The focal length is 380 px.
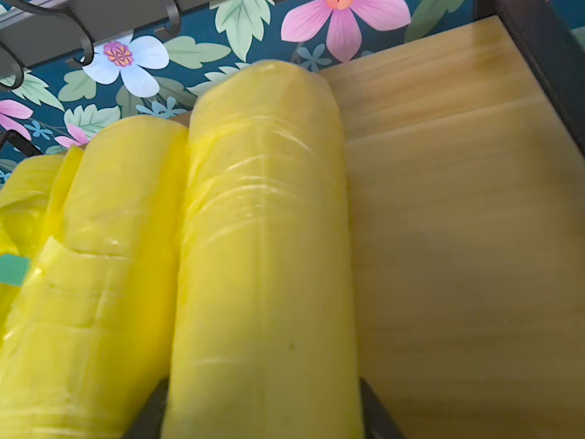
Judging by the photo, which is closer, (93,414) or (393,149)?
(93,414)

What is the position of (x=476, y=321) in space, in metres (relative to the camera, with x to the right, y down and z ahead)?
(0.050, 0.026, 0.115)

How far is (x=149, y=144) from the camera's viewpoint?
12.4cm

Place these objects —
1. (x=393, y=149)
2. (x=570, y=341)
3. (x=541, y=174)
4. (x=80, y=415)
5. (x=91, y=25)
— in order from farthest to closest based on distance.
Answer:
(x=91, y=25) > (x=393, y=149) > (x=541, y=174) > (x=570, y=341) > (x=80, y=415)

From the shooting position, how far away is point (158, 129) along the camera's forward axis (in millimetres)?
129

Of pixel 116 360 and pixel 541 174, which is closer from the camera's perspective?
pixel 116 360

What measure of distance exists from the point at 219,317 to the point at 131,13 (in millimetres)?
224

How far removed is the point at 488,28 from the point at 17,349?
0.679 feet

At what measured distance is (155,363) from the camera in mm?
95

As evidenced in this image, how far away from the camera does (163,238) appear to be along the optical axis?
109 millimetres

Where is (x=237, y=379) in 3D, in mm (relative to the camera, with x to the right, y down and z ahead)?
(-11, 29, 76)

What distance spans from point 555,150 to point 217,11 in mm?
232

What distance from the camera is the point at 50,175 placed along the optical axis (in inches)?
5.59

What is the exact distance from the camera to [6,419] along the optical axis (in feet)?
0.272

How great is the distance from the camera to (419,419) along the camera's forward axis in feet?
0.350

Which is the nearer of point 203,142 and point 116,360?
point 116,360

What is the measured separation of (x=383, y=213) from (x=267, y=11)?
19.6cm

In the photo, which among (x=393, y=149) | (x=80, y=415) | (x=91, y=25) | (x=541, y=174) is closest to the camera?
(x=80, y=415)

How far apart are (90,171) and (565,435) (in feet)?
0.471

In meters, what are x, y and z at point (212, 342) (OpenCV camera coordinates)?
(-0.017, 0.024, 0.080)

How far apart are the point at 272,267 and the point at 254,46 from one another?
250mm

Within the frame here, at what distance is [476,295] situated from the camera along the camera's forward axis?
4.63 inches

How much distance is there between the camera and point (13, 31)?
9.45 inches
